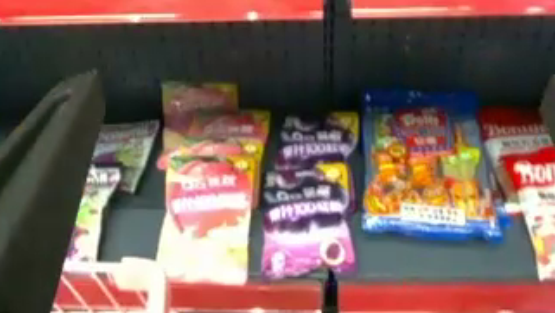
(1) the depth at the spot at (291,282)?
Solution: Roughly 65.6 cm.
(2) the depth at the spot at (462,303)?
Solution: Roughly 66.3 cm.
(3) the depth at the spot at (206,120)?
Solution: Roughly 81.0 cm.
(4) the depth at the spot at (178,206)?
Solution: Roughly 71.2 cm.
(5) the depth at the spot at (455,308)?
Solution: Roughly 66.7 cm.
(6) the depth at the spot at (372,127)?
Solution: Roughly 76.1 cm.
(7) What's the distance from my viewpoint to the spot at (433,102)?
Solution: Roughly 78.4 cm.
(8) What is the distance between the spot at (455,308) and the spot at (291,282), measured point to point?
Solution: Roughly 19.3 cm.
